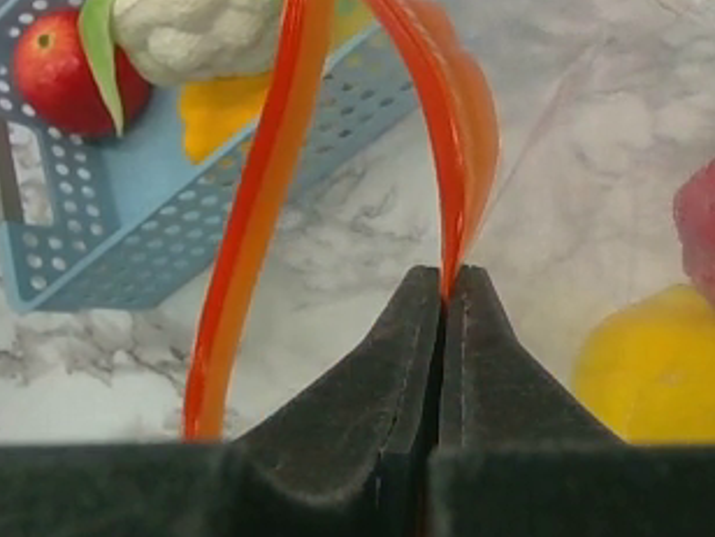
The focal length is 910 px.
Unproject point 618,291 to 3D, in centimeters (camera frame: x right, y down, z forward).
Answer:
(11.8, 1.1, 40.4)

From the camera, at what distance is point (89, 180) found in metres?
0.63

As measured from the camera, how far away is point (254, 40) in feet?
1.41

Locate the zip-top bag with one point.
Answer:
(669, 49)

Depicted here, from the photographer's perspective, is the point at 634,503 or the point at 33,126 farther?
the point at 33,126

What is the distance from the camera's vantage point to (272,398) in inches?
20.73

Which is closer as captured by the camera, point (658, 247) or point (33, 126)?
point (658, 247)

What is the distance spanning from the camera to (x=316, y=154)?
19.65 inches

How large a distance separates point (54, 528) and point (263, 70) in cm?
43.6

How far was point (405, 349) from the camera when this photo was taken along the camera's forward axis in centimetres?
11.0

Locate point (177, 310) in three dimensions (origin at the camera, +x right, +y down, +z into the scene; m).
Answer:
(-0.108, 0.024, 0.585)

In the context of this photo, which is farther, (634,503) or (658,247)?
(658,247)

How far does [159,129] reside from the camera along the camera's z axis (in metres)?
0.62

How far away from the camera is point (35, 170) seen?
0.64 metres

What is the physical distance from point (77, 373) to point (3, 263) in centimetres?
10.9

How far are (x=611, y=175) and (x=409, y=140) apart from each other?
123 mm

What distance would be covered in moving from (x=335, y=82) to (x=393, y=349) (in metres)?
0.34

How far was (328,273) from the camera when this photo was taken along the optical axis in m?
0.51
